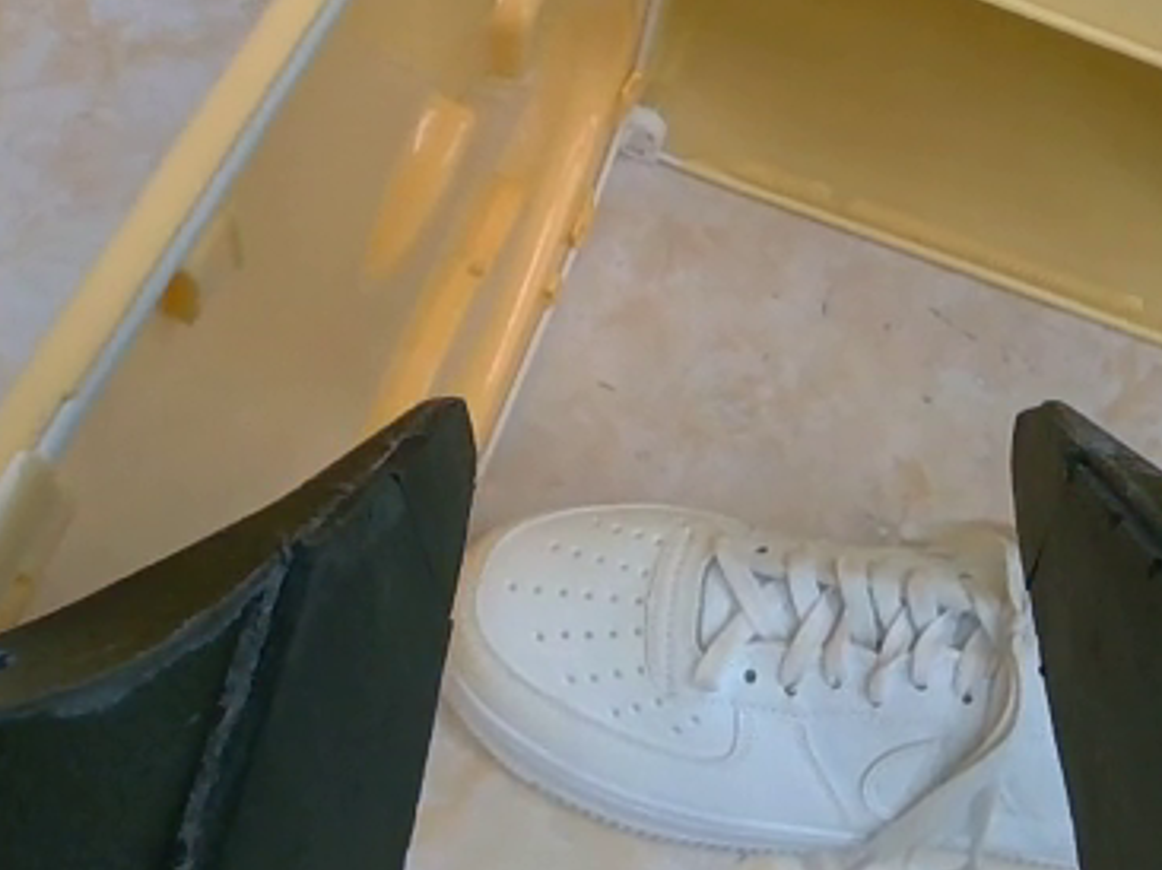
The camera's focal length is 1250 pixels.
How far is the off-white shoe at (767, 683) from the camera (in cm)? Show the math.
Physical size ≈ 10.3 cm
Edges: (755, 850), (778, 537)
Size in the image = √((778 - 755)² + (850 - 537)²) = 314 px
Depth = focal length × physical size / size in the image = 1250 × 10.3 / 314 = 41.0 cm
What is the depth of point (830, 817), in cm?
38.6
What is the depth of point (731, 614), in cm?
37.9
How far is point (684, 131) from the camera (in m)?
0.549
